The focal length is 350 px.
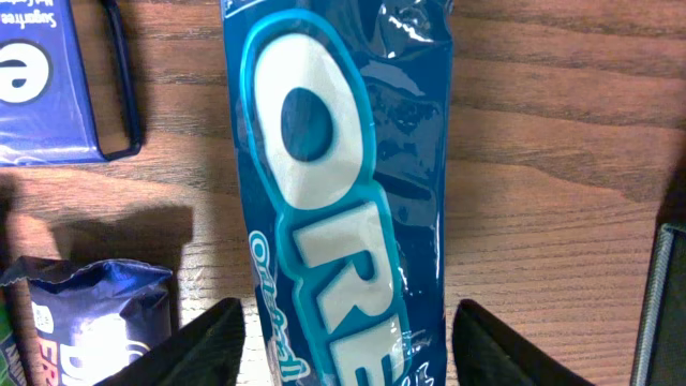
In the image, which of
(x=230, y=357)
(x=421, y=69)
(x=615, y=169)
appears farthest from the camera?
(x=615, y=169)

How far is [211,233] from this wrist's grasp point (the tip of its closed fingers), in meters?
0.045

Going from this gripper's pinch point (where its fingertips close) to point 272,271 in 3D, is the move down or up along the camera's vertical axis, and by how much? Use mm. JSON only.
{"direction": "up", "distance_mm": 19}

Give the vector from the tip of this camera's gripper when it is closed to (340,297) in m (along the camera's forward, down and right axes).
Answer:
(-0.031, -0.015, 0.000)

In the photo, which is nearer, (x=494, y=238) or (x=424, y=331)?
(x=424, y=331)

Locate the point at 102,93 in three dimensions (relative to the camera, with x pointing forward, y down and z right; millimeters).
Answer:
(78, -23, -55)

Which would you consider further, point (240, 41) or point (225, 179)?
point (225, 179)

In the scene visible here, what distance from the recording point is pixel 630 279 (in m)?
0.115

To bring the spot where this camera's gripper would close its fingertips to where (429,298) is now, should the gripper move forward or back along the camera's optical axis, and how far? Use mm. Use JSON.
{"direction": "back", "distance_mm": 28}

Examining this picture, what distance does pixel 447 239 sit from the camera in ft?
0.353

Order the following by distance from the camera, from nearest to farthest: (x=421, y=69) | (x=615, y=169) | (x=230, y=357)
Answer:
1. (x=421, y=69)
2. (x=230, y=357)
3. (x=615, y=169)

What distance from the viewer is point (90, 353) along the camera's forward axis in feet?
0.287

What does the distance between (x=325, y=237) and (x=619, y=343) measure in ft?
0.409

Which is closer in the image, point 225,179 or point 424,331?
point 424,331

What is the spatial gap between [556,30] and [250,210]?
95 millimetres

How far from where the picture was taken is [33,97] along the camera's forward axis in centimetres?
7.1

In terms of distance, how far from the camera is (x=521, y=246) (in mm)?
110

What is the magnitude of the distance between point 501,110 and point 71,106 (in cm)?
10.6

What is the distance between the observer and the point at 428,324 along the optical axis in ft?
0.224

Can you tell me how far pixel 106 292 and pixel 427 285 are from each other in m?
0.080

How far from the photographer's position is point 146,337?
9.2 centimetres

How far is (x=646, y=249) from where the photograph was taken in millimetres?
113

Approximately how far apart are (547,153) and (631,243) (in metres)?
0.044

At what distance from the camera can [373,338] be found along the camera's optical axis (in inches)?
2.59

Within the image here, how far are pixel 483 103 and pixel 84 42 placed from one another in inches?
3.86

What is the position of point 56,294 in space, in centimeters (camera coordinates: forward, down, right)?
(8.6, 2.5, -7.2)

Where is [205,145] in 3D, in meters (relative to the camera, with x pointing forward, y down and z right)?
(0.097, -0.013, -0.039)
